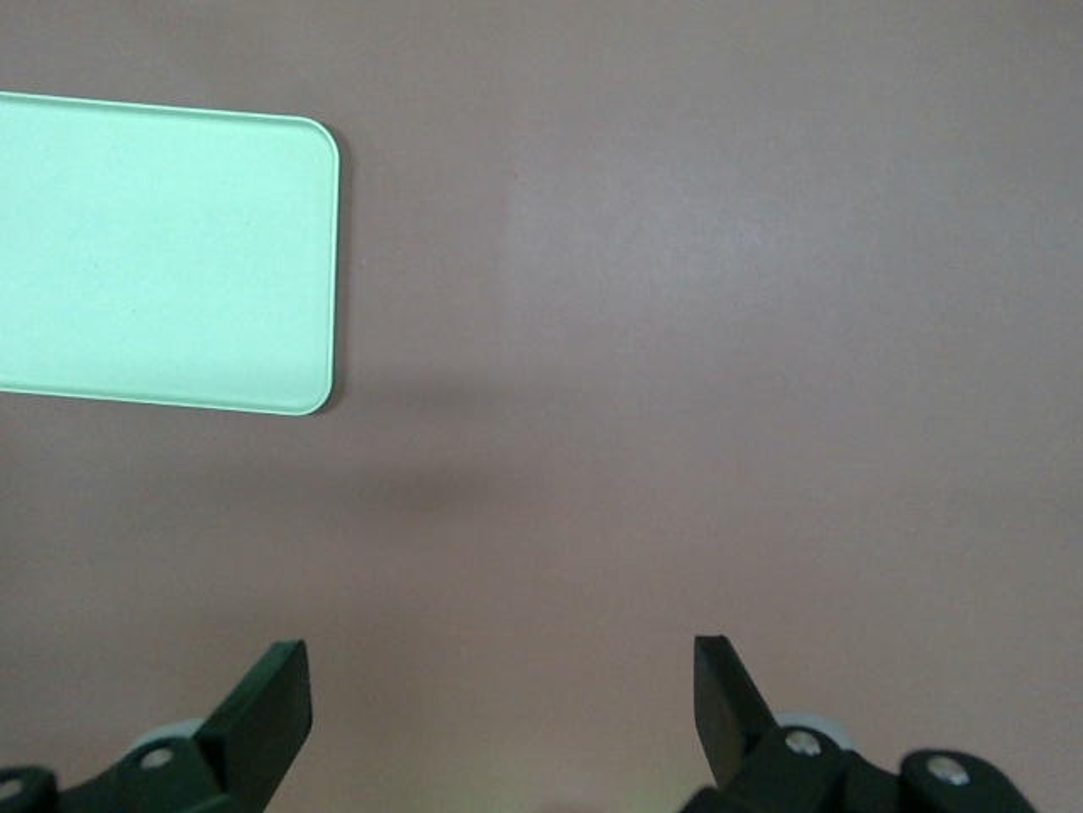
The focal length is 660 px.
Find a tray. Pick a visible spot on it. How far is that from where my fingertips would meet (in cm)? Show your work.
Where the fingertips would meet: pixel (502, 647), depth ~ 16.4 cm
Tray: pixel (166, 232), depth ~ 59.0 cm
Forward = object depth - fingertip depth = 59.0 - 16.4 = 42.6 cm
Right of the fingertips ~ -33.4 cm
Down from the fingertips ~ -22.0 cm
Straight-line distance = sqrt(forward**2 + right**2 + down**2) = sqrt(42.6**2 + (-33.4)**2 + (-22.0)**2) = 58.4 cm
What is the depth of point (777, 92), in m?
0.561
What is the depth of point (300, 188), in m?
0.582
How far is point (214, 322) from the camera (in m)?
0.603
